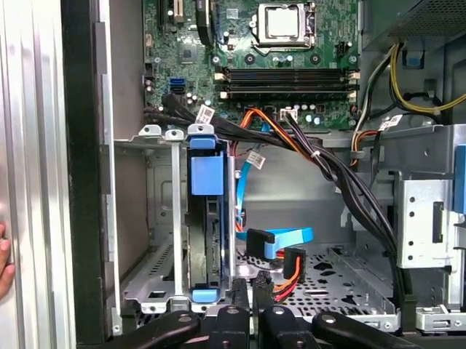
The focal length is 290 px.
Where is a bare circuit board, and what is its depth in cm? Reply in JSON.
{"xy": [279, 58], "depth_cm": 32.5}
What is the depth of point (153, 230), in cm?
34.9
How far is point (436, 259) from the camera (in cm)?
19.5
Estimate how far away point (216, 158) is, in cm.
19.6
